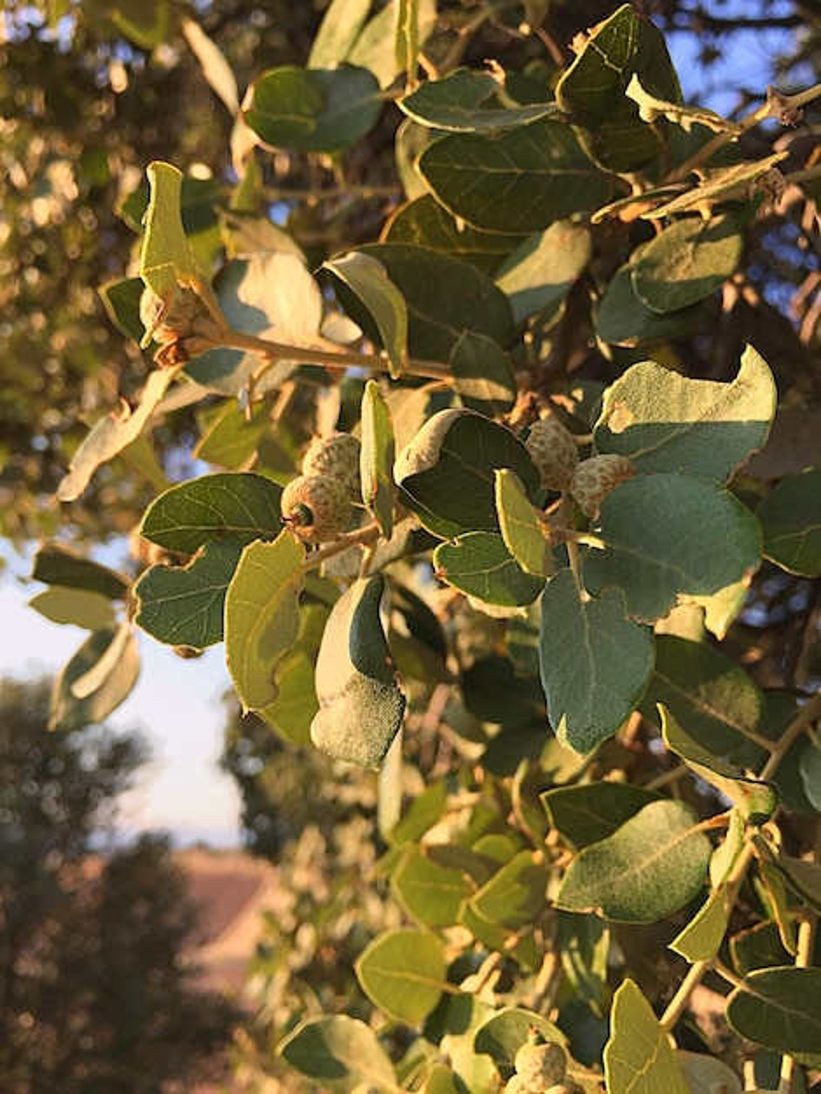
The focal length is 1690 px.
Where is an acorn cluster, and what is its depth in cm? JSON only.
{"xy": [324, 490], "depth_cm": 29.4}
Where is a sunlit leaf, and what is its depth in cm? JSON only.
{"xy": [262, 617], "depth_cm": 28.3}
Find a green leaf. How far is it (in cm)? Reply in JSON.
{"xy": [514, 177], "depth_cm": 35.6}
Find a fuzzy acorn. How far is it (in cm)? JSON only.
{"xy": [552, 451], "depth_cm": 28.8}
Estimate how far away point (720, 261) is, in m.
0.33
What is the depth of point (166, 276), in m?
0.30
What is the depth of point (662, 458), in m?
0.27
